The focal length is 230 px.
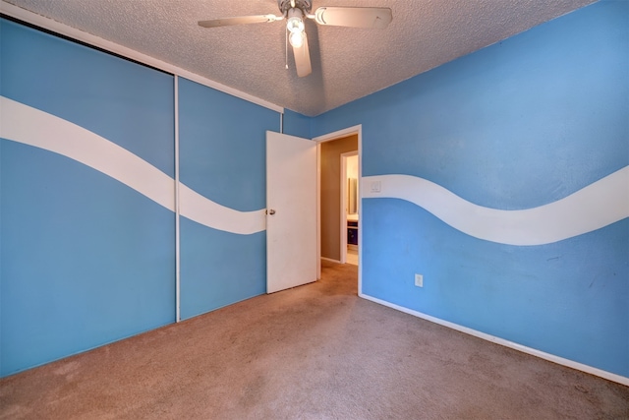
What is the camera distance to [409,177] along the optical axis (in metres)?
2.37

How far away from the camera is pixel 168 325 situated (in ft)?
7.00

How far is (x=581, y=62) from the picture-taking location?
5.06 feet

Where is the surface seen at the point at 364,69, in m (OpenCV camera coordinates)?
(0.47, -1.33, 2.17)

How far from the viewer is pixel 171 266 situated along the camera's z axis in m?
2.16

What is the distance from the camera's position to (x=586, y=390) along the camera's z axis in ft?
4.54

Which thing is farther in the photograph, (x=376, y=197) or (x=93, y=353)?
(x=376, y=197)

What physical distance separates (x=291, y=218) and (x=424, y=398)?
7.14 ft

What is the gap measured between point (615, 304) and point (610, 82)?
4.62 ft

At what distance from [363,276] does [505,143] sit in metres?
1.87

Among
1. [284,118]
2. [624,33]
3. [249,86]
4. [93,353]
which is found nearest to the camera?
[624,33]

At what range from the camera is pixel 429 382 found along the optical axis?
1.45 metres

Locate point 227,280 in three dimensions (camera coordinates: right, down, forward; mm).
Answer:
(-963, 784, 2541)

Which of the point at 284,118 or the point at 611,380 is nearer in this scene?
the point at 611,380

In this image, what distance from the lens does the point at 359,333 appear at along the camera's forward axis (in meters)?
1.99

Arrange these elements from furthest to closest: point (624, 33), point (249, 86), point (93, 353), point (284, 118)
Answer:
point (284, 118) > point (249, 86) > point (93, 353) > point (624, 33)

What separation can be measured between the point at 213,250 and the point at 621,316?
10.4 ft

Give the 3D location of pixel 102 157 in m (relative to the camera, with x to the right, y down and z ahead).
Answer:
(-1.66, -0.41, 1.80)

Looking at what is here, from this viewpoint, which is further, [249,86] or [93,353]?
[249,86]

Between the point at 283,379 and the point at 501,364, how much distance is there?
152 centimetres

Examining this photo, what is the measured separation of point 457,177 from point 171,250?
272 centimetres

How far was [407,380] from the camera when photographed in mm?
1465

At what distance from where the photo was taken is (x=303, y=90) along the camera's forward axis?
2.55 metres
